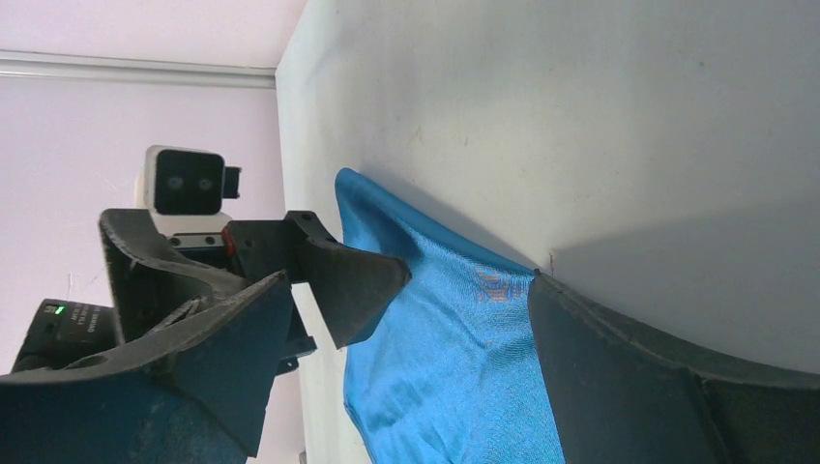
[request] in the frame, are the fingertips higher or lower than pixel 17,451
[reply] Higher
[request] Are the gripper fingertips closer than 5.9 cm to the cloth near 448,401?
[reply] No
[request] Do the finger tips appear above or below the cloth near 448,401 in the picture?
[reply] Above
